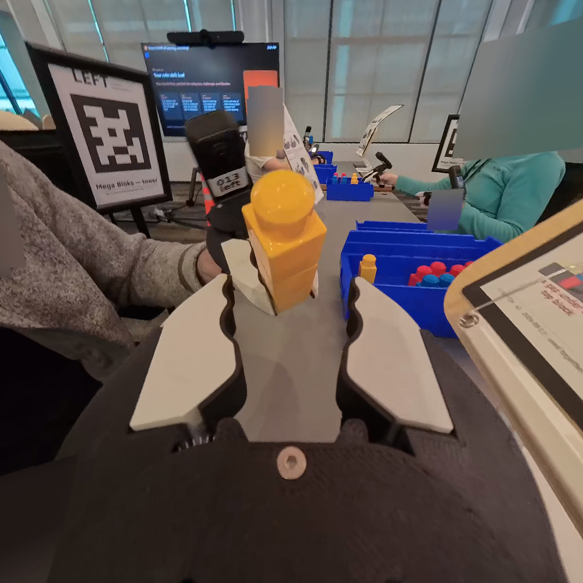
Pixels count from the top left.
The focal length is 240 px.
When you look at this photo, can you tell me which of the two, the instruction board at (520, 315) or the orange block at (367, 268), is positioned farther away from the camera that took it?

orange block

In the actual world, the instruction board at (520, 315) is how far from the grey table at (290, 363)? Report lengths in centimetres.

26.5

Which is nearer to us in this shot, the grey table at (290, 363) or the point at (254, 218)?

point at (254, 218)

